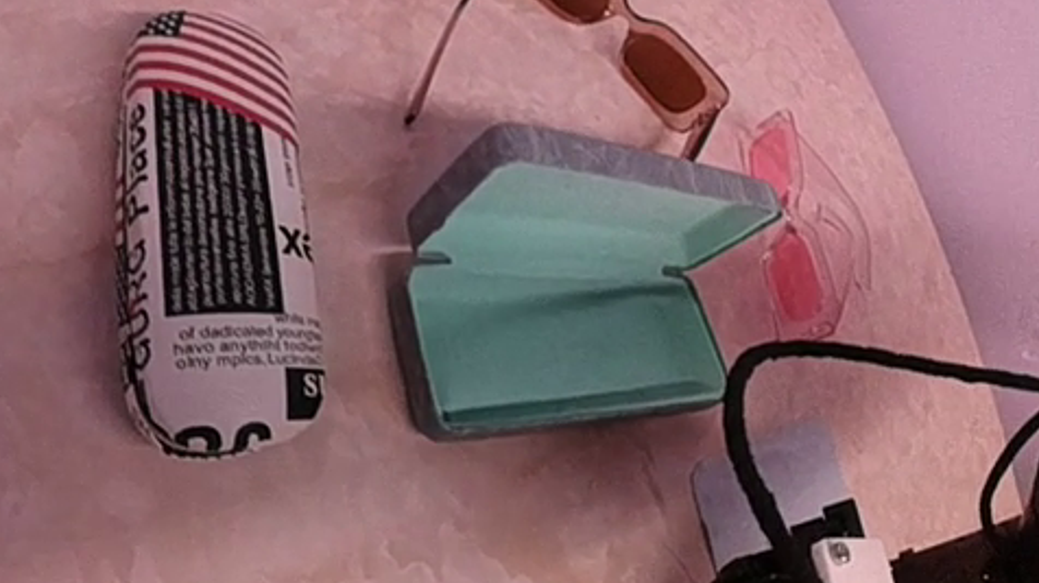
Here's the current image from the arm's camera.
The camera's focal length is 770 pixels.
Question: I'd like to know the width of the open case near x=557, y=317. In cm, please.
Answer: approximately 10.9 cm

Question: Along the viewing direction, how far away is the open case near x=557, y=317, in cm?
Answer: approximately 32.0 cm

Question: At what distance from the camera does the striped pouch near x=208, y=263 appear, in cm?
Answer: approximately 21.9 cm

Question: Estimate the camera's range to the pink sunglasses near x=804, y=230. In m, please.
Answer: approximately 0.410 m

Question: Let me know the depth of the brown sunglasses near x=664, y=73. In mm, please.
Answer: approximately 398 mm

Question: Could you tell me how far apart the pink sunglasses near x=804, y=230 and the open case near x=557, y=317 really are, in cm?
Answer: approximately 19.5 cm

